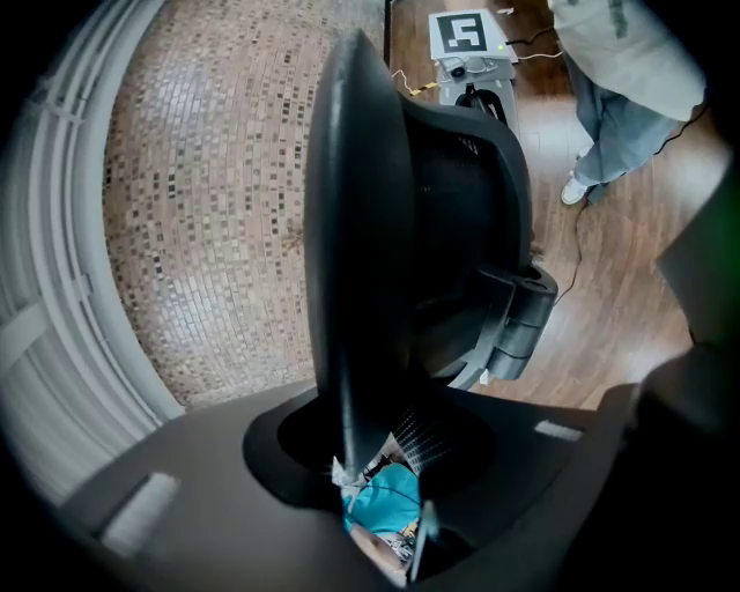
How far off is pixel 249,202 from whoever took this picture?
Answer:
101.4cm
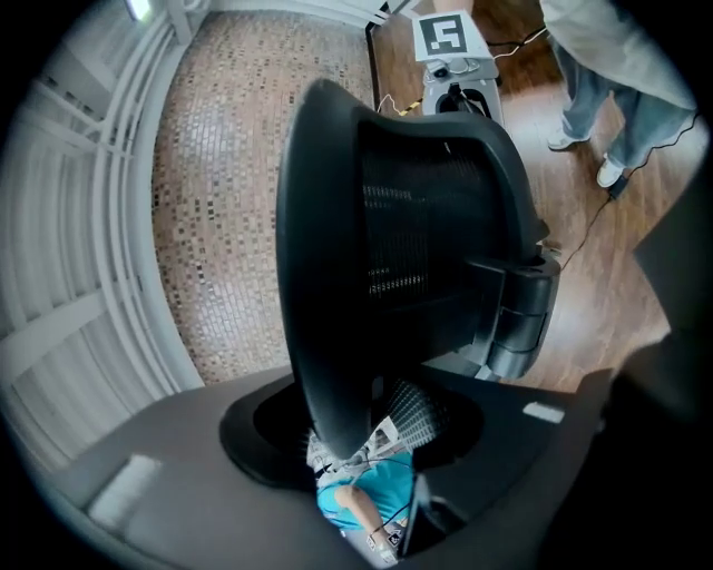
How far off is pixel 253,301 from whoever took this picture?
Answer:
143.7cm
